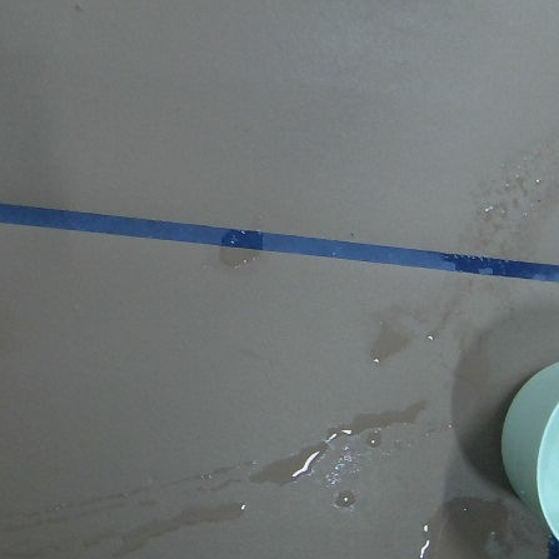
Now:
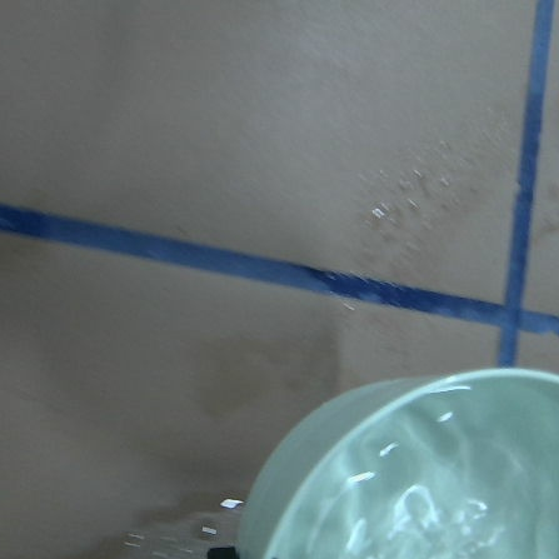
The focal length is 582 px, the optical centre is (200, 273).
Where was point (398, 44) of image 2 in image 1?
[500, 81]
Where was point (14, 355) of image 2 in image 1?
[249, 328]
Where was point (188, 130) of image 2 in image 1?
[352, 163]
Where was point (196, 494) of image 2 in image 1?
[371, 414]
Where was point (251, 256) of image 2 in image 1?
[401, 249]
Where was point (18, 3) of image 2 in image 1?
[235, 87]
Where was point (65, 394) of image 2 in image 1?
[282, 352]
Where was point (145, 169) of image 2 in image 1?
[325, 194]
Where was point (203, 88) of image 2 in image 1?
[361, 132]
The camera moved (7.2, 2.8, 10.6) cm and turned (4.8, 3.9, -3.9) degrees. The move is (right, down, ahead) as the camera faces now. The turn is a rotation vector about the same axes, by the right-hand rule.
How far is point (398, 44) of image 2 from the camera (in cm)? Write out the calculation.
Match in image 1: (500, 81)
Lens distortion: small
With the camera's turn undone = (500, 81) rotated by (-4.8, -3.9, 3.9) degrees = (456, 157)
Parallax in y = 157 - 44 = 113 px
Pixels from centre = 157 - 273 = -116 px
Depth = (focal length * move down - pixels from centre * move ahead) / parallax = (582 * 2.8 - (-116) * 10.6) / 113 = (1629.6 - (-1229.6)) / 113 = 2859.2 / 113 = 25.3 cm
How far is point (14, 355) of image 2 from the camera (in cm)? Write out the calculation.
Match in image 1: (249, 328)
Lens distortion: small
With the camera's turn undone = (249, 328) rotated by (-4.8, -3.9, 3.9) degrees = (204, 379)
Parallax in x = 204 - 14 = 190 px
Pixels from centre = 204 - 200 = 4 px
Depth = (focal length * move right - pixels from centre * move ahead) / parallax = (582 * 7.2 - 4 * 10.6) / 190 = (4190.4 - 42.4) / 190 = 4148 / 190 = 21.8 cm
